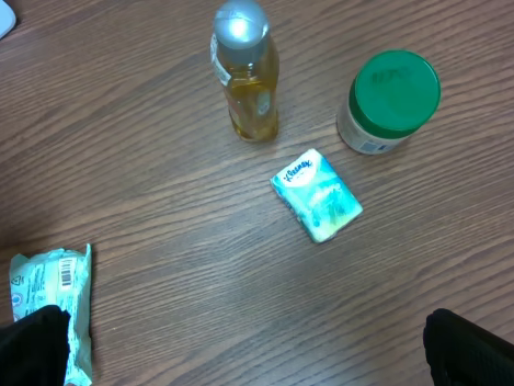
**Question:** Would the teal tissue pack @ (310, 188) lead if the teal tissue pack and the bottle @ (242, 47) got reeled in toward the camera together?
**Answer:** No

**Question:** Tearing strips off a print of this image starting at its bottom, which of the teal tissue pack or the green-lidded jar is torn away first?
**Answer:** The teal tissue pack

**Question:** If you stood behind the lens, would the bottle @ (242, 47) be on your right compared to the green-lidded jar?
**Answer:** No

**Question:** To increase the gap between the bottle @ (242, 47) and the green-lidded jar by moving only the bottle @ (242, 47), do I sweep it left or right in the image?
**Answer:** Left

